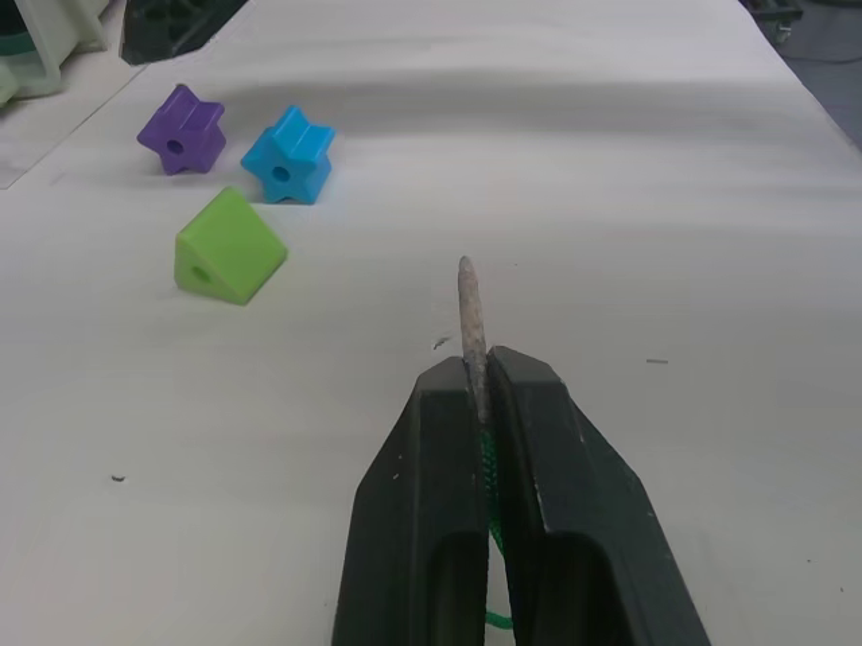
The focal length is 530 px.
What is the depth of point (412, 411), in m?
0.08
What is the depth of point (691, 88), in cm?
27.4
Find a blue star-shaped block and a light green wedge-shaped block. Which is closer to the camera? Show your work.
Blue star-shaped block: pixel (286, 154), depth: about 21.2 cm
Light green wedge-shaped block: pixel (226, 245), depth: about 18.5 cm
Comparison: 18.5 < 21.2
Answer: light green wedge-shaped block
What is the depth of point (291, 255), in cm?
20.6
